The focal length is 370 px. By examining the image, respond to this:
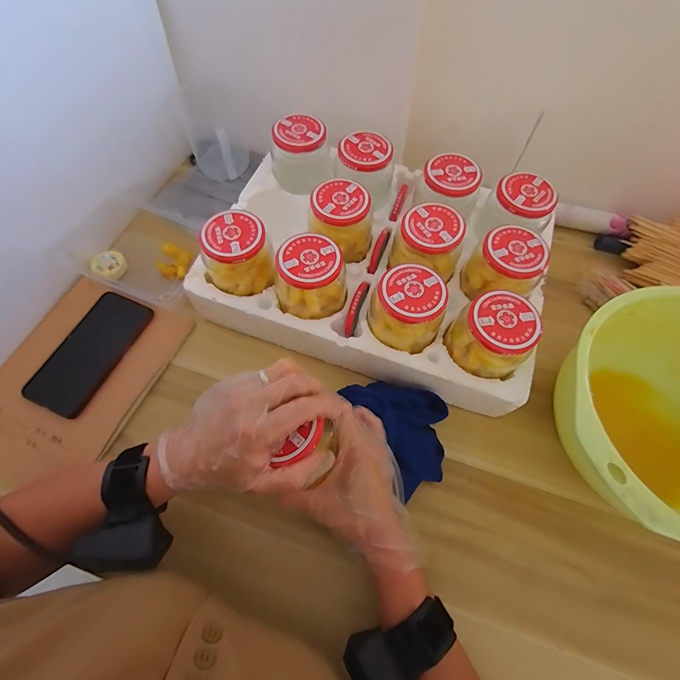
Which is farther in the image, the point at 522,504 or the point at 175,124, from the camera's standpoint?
the point at 175,124

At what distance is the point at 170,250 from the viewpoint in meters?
0.533

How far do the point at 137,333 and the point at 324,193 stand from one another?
0.995ft

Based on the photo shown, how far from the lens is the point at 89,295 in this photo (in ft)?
1.604

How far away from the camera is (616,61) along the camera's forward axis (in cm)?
47.0

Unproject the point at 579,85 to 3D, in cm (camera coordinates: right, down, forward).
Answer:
(31.8, -33.9, 48.6)

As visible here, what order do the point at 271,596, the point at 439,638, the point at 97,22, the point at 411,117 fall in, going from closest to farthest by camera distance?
the point at 439,638 → the point at 271,596 → the point at 97,22 → the point at 411,117

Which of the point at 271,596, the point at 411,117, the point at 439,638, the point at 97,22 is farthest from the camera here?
the point at 411,117

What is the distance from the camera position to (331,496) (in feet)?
1.086

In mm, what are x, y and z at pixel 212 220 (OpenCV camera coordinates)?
(-141, -132, 403)

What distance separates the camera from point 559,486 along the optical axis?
41.0cm

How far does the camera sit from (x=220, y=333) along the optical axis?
49.3 cm

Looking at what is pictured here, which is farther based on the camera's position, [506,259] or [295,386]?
[506,259]

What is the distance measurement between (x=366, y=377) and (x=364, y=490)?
0.158 metres

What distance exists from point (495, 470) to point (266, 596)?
0.281 meters

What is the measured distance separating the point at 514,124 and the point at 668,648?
627 millimetres

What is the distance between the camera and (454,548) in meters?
0.380

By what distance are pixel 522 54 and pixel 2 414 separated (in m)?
0.779

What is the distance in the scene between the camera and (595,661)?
0.350 metres

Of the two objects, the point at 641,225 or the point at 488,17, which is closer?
the point at 488,17

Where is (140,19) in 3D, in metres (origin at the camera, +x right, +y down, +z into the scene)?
(-0.242, -0.390, 0.445)

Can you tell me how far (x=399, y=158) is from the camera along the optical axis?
53.7cm

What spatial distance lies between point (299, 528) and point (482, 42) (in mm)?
617
